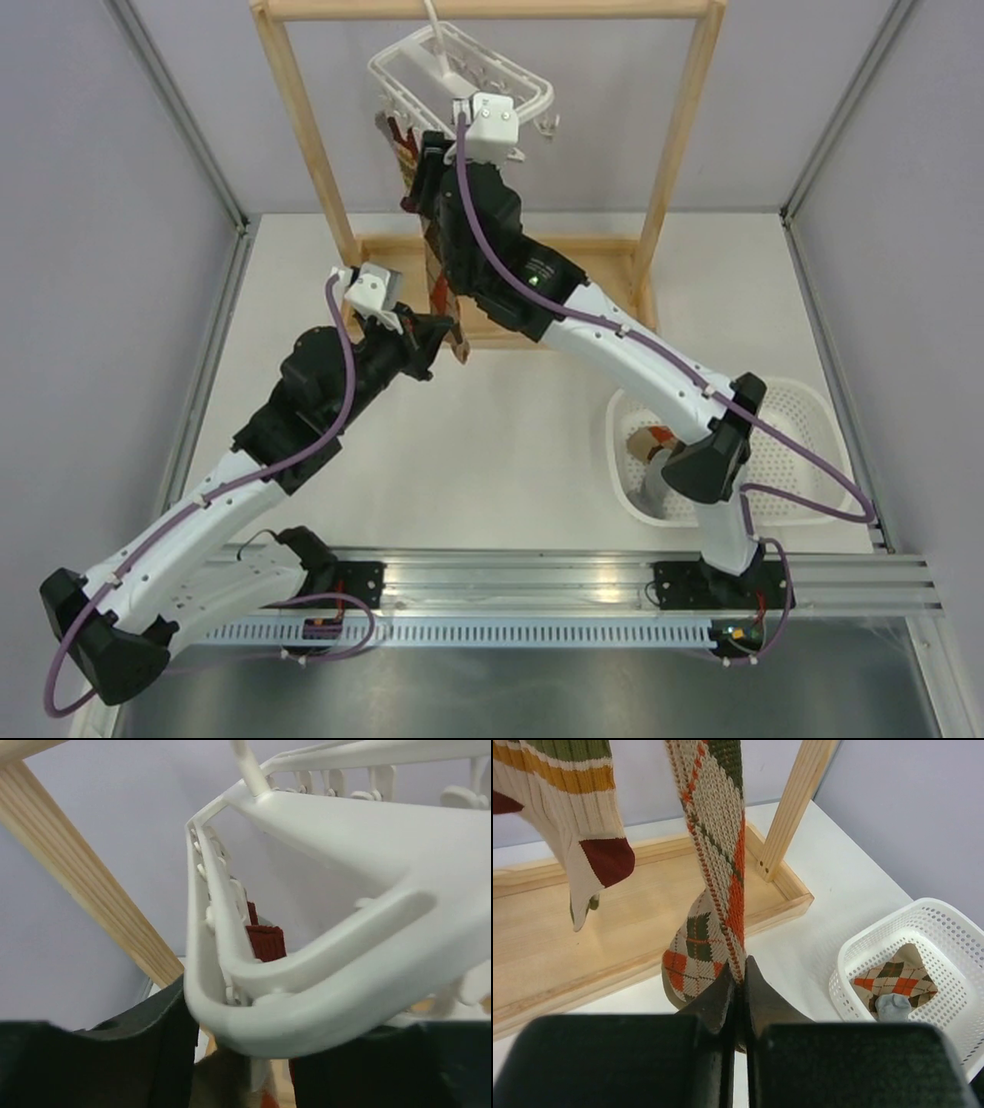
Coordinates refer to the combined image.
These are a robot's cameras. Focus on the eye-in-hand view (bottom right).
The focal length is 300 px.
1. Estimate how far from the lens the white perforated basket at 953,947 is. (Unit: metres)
roughly 0.608 metres
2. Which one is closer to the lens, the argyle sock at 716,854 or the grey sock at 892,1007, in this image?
the argyle sock
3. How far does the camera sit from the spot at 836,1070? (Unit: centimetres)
roughly 3.1 centimetres
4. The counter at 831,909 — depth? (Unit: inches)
roughly 25.0 inches
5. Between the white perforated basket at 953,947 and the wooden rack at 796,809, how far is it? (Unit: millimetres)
roughly 433 millimetres
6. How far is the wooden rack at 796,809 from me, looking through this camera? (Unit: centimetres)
roughly 48.8 centimetres
